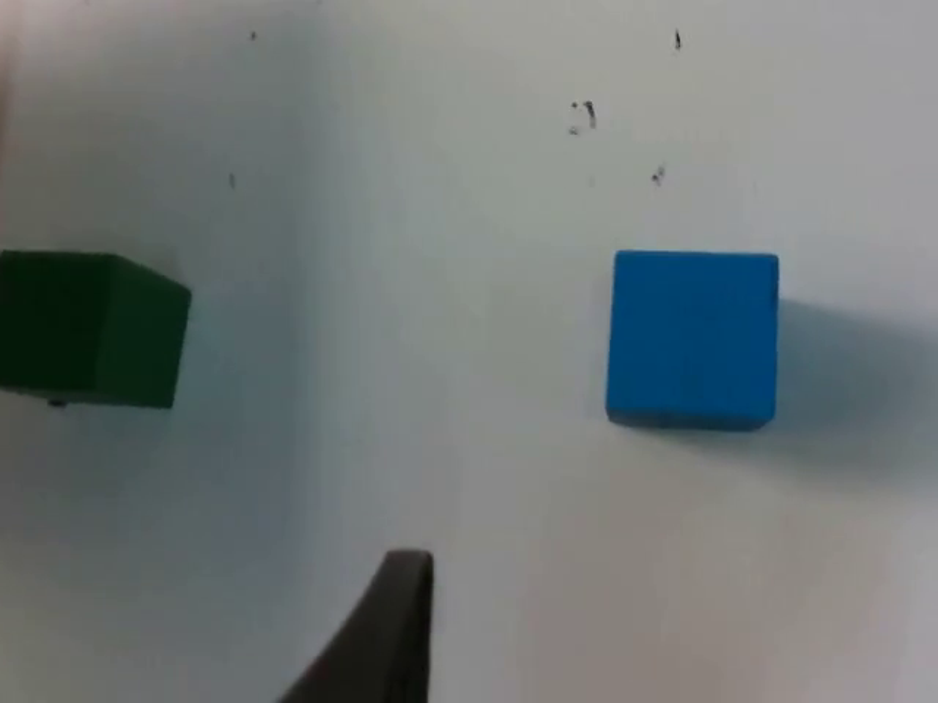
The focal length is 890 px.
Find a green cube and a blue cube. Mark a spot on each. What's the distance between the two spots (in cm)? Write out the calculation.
Green cube: at (93, 322), depth ≈ 30.8 cm
Blue cube: at (695, 314), depth ≈ 26.6 cm
Difference in the image plane ≈ 19.6 cm
Depth difference = 30.8 - 26.6 = 4.2 cm
Distance = √(difference in the image plane² + depth difference²) = √(19.6² + 4.2²) = 20.0 cm
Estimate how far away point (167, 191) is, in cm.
37.2
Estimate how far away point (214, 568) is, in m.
0.34
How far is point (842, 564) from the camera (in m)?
0.29
